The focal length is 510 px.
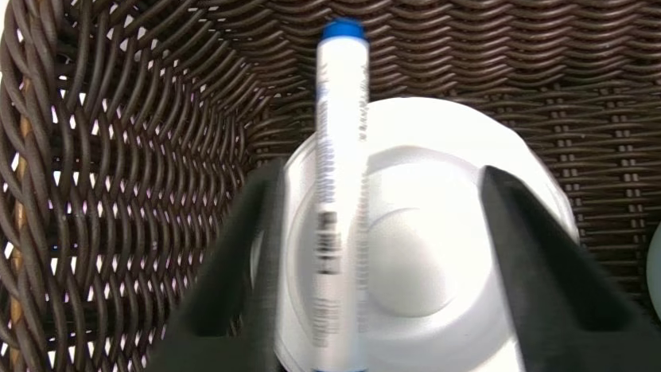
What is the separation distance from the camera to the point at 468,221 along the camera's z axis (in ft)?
0.584

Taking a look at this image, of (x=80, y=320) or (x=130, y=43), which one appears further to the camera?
(x=130, y=43)

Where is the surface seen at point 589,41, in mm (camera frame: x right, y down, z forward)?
(94, -52, 184)

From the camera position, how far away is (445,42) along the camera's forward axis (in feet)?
0.608

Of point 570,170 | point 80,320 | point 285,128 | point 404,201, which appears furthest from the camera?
point 285,128

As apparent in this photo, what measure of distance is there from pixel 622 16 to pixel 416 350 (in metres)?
0.133

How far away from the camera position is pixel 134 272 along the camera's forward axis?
162mm

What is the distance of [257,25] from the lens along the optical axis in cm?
18.1

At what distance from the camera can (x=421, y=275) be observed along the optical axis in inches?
7.08

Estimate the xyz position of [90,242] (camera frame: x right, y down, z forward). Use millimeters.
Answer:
(-69, 16, 148)

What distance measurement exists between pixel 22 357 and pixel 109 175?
0.056 m

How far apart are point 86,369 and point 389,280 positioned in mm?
99

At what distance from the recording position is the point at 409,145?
17.8 cm

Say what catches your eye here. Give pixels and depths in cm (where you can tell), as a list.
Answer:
- dark basket (98, 170): 15.3 cm
- marker (337, 226)

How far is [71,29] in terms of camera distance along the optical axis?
14.6 cm

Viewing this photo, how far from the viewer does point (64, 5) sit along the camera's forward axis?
143mm

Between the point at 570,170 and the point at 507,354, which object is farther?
the point at 570,170

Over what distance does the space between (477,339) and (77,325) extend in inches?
4.77
